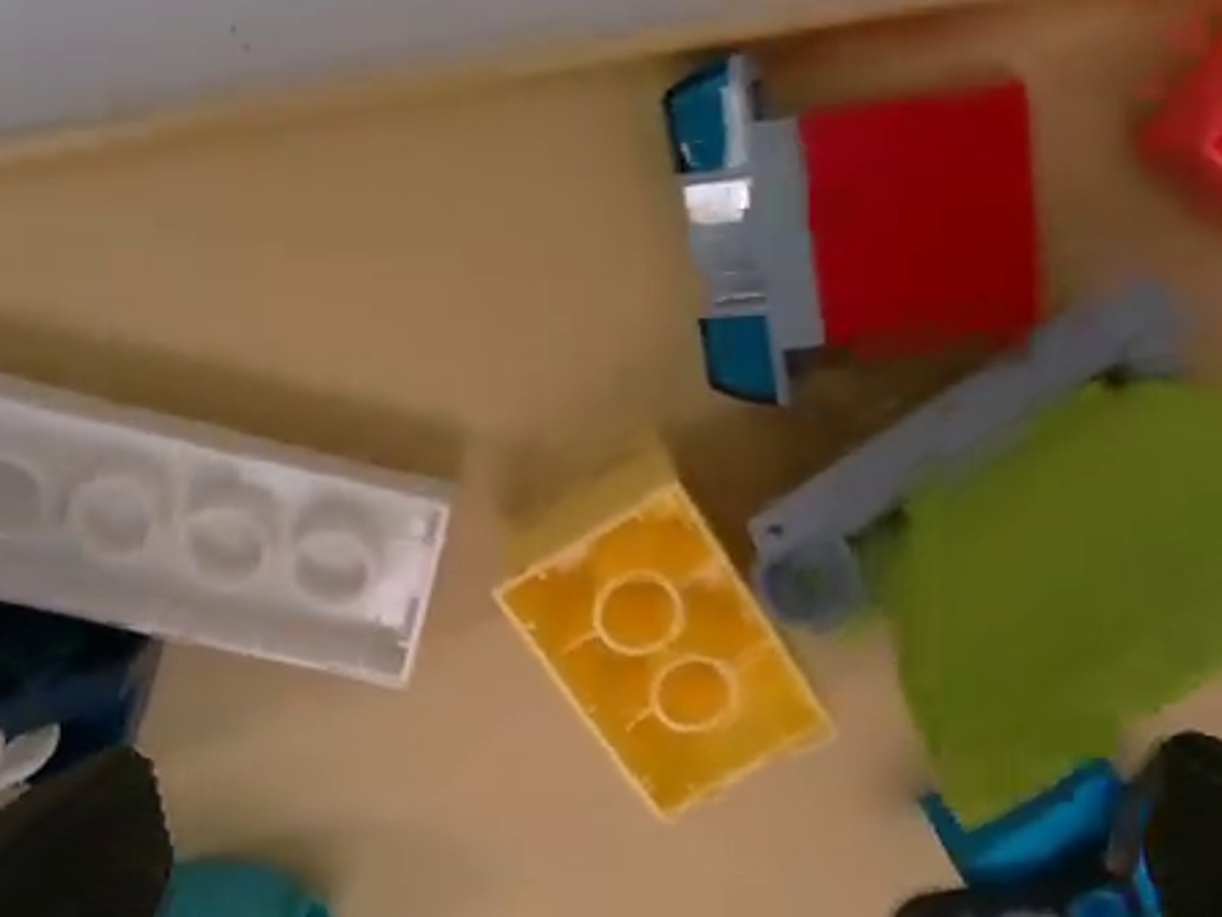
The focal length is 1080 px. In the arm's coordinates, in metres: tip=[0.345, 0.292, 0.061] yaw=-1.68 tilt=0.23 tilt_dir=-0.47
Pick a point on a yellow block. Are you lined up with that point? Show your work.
Yellow block: pixel (668, 657)
Where the gripper would land: (624, 539)
Offset right in the image ≈ 0.006 m
Offset up in the image ≈ -0.019 m
Image right, in the arm's axes = (cos(yaw), sin(yaw)) = (cos(-1.68), sin(-1.68)) = (-0.109, -0.994)
Image up, in the arm's axes = (-sin(yaw), cos(yaw)) = (0.994, -0.109)
Move = offset right × image right + offset up × image up = 0.006 × (-0.109, -0.994) + (-0.019) × (0.994, -0.109) = (-0.020, -0.004) m
Target = tip + move = (0.345, 0.292) + (-0.020, -0.004) = (0.325, 0.288) m
Length of the move = √((-0.020)² + (-0.004)²) = 0.02040 m
Lined up (within 0.02 m)? 0.02040 ≥ 0.02, so no
